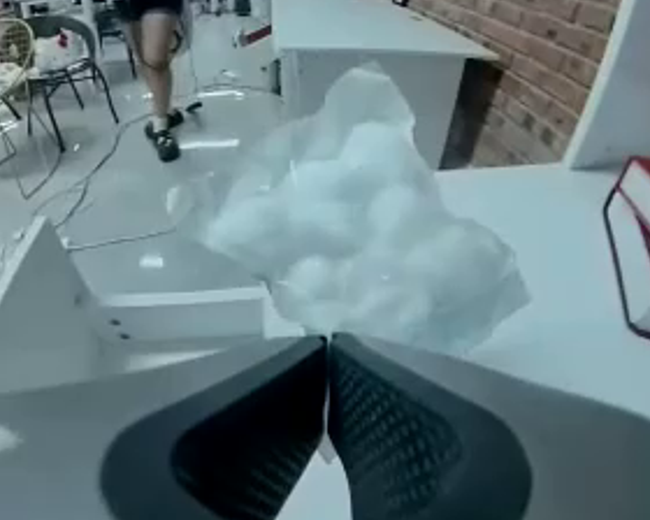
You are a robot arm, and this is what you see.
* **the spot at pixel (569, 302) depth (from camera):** 9.5in
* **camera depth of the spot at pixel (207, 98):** 83.5in
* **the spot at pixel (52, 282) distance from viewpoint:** 11.9in
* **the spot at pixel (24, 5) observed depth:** 61.9in
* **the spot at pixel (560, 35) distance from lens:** 22.9in
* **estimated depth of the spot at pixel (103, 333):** 15.3in
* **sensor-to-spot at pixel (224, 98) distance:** 84.2in
